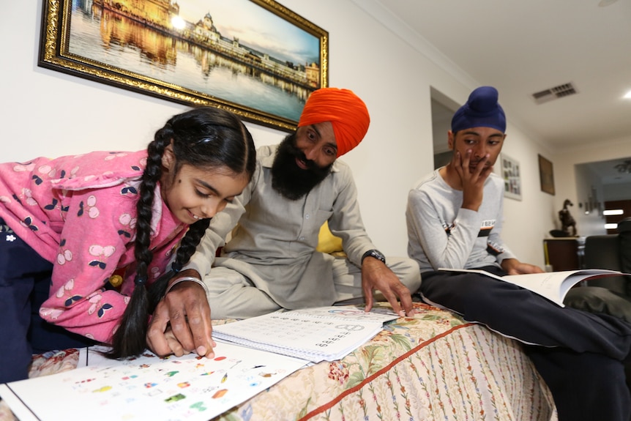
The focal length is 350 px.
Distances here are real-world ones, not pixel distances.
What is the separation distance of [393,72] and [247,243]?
5.70ft

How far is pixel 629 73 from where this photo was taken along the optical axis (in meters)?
3.12

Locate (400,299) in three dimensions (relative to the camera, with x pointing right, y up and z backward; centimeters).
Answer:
(22, -23, -89)

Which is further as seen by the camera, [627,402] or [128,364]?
[627,402]

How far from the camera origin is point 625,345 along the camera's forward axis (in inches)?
32.3

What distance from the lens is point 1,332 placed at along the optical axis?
52cm

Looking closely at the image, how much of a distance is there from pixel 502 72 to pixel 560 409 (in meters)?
3.07

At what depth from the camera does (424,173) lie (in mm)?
2615

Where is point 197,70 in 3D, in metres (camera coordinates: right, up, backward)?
(-0.45, 0.53, -1.32)

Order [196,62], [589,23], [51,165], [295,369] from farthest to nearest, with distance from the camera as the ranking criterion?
[589,23]
[196,62]
[51,165]
[295,369]

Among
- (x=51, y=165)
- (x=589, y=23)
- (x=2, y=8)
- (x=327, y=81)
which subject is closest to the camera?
(x=51, y=165)

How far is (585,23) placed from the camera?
2.45m

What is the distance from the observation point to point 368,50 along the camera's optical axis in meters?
2.16

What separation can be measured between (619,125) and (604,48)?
2.25 meters

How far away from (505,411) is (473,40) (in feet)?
8.74

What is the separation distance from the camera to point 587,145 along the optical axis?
522 cm

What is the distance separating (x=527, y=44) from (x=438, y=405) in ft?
9.71

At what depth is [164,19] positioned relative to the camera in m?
1.23

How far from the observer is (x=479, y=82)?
3342 millimetres

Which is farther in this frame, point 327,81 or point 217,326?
point 327,81

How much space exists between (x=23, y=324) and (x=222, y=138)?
461 millimetres

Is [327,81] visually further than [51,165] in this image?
Yes

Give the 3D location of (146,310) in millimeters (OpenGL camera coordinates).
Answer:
(-290, -171, -599)
